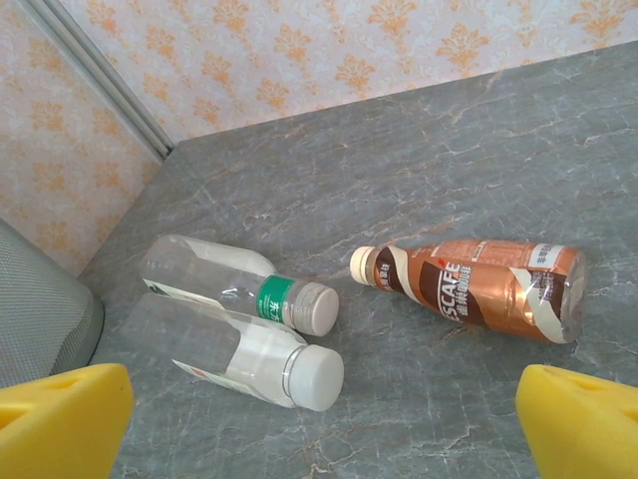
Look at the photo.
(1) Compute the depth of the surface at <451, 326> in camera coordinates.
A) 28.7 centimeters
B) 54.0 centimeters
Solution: A
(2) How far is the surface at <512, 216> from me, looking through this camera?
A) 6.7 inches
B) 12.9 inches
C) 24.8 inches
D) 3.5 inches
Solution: B
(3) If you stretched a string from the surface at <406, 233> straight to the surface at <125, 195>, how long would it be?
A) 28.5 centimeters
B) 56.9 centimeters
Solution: B
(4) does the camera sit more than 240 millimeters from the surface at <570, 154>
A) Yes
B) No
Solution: A
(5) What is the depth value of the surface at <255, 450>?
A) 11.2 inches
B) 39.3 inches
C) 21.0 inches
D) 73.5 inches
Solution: A
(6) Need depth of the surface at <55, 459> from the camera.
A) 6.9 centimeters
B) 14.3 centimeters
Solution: A
